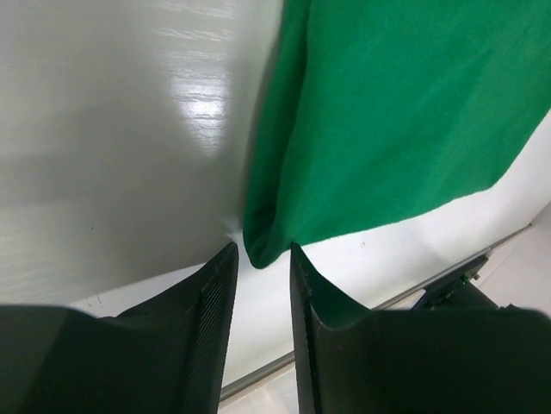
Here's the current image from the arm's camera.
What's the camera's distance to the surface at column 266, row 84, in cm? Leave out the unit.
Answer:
10.4
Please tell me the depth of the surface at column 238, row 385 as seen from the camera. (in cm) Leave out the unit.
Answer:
26.4
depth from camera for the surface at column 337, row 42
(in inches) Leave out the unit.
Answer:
3.9
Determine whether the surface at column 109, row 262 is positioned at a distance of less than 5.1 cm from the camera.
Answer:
No.
